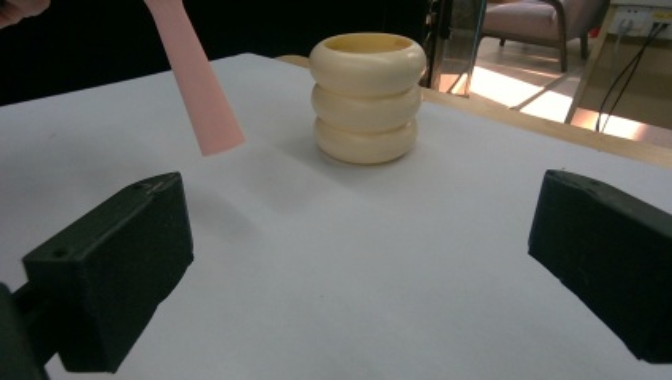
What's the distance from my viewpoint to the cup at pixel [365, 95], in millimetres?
285 millimetres.
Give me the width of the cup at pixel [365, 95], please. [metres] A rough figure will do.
0.10 metres.
